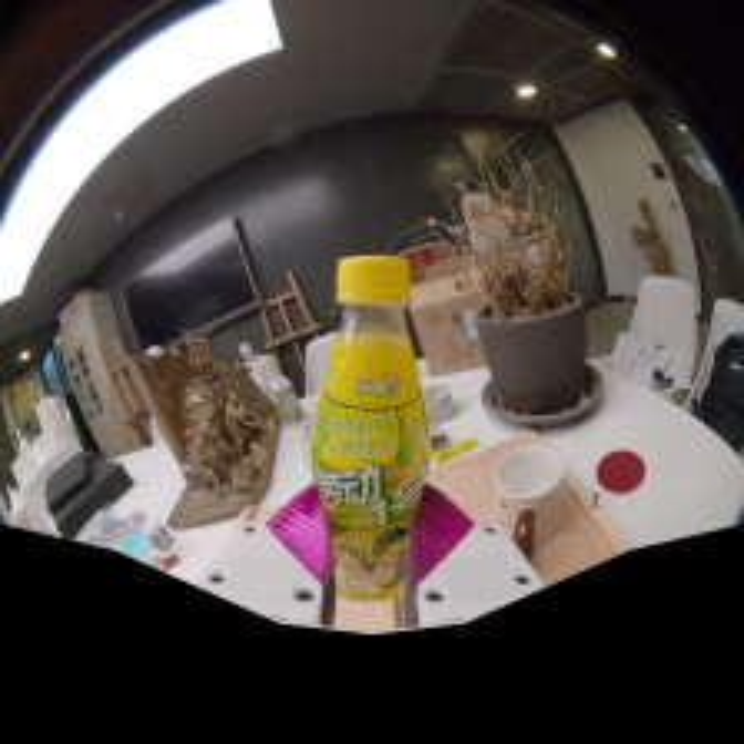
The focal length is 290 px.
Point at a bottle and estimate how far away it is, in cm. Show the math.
Position in the image: (370, 436)
Edges: (317, 428), (426, 428)
Size in the image = 426 − 317 = 109 px
Real size ≈ 4.0 cm
Depth = focal length × real size / size in the image = 290 × 4.0 / 109 = 10.6 cm
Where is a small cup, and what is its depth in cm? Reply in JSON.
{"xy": [533, 479], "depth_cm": 31.2}
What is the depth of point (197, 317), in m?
2.29
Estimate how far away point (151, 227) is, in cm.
203.1
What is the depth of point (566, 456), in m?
0.37
